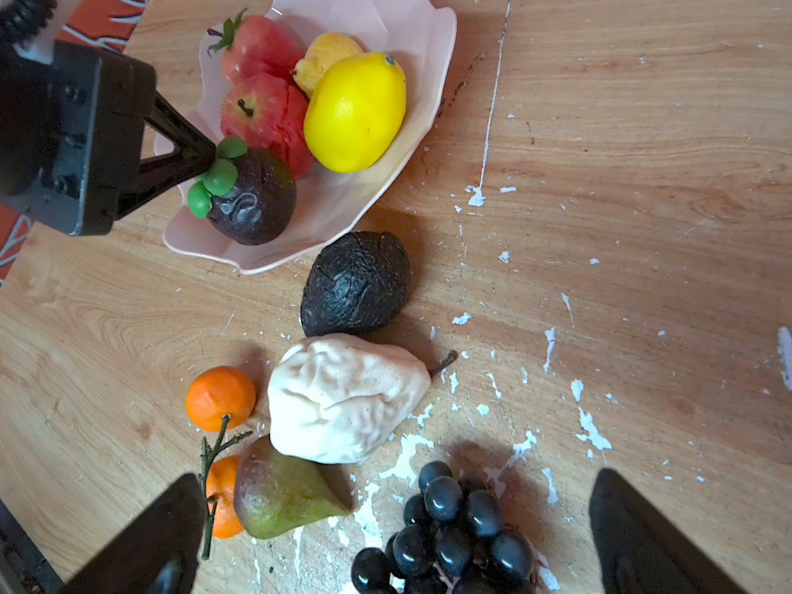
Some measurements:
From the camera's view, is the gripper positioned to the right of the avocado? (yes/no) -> Yes
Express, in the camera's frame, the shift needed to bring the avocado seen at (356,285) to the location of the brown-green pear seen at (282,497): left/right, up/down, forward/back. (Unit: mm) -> Left: 39 mm, down: 108 mm, back: 10 mm
